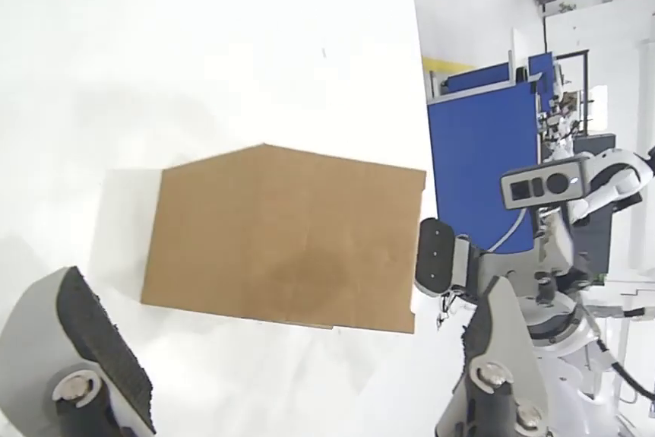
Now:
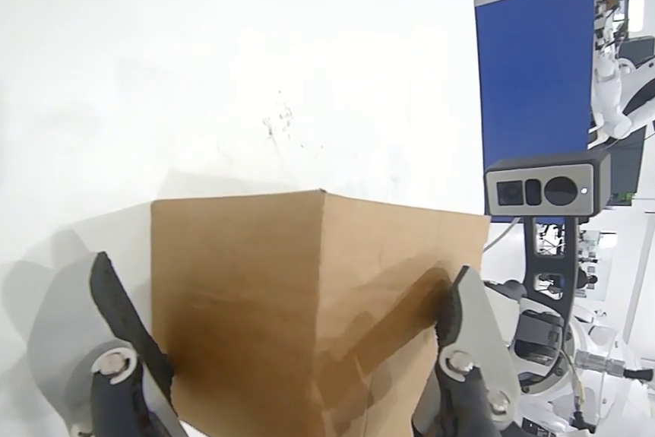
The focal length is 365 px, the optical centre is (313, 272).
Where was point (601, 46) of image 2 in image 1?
[557, 139]
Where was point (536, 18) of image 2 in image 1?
[488, 113]
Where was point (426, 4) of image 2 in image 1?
[379, 95]
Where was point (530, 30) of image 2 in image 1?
[484, 122]
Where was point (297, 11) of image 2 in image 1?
[281, 91]
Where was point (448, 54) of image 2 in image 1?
[399, 131]
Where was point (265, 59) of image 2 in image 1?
[259, 117]
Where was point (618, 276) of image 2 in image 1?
hidden
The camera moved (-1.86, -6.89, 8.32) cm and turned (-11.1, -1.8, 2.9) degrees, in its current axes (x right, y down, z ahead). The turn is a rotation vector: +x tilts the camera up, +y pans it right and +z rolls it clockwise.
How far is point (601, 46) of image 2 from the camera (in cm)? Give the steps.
Match in image 1: (557, 139)
Lens distortion: too large to triangulate
Depth by eye: about 156.6 cm
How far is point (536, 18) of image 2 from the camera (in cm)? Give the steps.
Match in image 1: (488, 113)
Lens distortion: too large to triangulate
Depth by eye: about 79.4 cm
